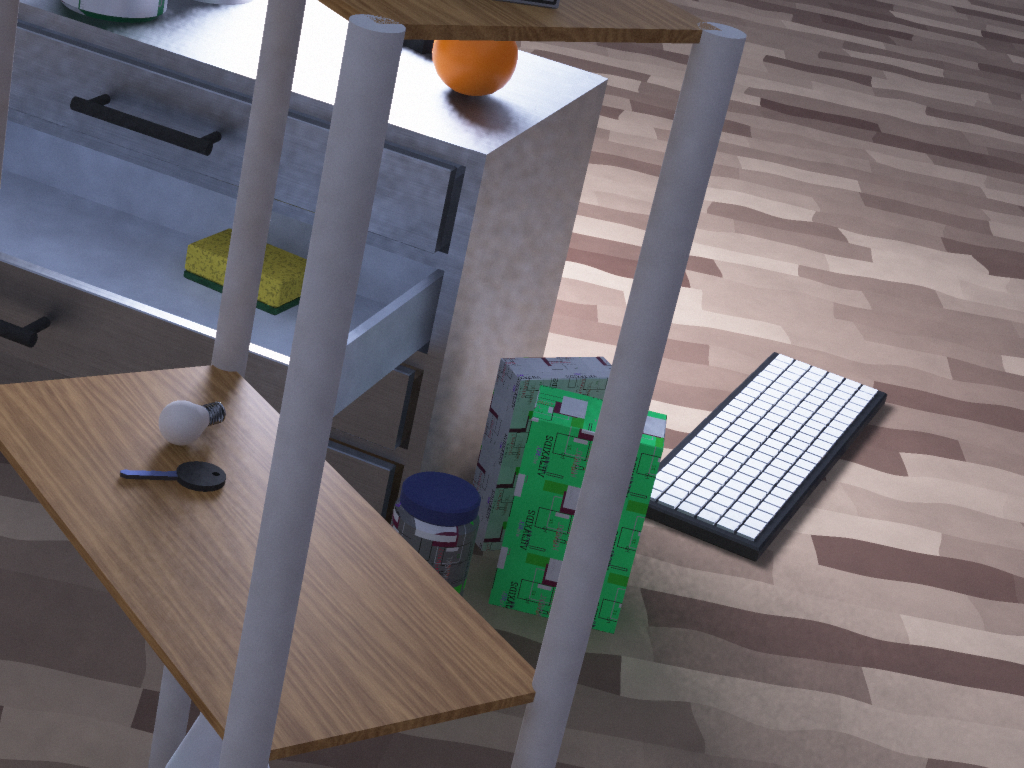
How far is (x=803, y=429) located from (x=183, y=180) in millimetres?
705

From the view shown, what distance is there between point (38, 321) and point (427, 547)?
1.079ft

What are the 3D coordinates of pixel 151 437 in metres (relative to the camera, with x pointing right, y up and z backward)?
(-0.190, -0.028, -1.050)

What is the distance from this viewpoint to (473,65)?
1555 mm

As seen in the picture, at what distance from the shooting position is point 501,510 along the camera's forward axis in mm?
1647

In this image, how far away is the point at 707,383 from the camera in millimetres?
2064

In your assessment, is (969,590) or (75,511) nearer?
(75,511)

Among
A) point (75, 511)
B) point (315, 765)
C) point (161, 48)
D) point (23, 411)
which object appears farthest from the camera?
point (161, 48)

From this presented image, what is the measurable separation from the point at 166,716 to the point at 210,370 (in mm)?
242

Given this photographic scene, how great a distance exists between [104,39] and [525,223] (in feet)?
1.190

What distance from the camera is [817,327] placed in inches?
89.32

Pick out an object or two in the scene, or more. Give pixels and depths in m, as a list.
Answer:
- box [556, 503]: 1.542 m
- bulb [188, 420]: 1.036 m

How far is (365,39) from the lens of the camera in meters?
0.685

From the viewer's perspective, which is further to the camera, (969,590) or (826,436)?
(826,436)

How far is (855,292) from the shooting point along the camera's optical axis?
7.863 feet

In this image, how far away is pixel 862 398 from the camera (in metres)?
2.069

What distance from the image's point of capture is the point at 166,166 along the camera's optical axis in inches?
61.90

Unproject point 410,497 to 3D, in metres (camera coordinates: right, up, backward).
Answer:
(-0.075, -0.084, -1.479)
